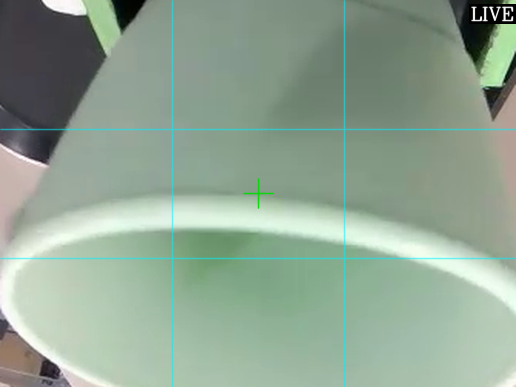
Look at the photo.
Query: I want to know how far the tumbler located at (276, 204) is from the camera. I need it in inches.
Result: 2 inches
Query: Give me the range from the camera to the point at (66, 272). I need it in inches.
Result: 4 inches
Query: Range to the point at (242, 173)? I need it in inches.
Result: 2 inches
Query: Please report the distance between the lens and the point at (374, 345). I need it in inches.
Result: 4 inches
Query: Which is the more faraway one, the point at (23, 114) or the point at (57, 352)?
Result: the point at (23, 114)
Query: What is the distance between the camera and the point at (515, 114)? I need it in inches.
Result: 10 inches
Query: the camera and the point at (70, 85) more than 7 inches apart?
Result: yes
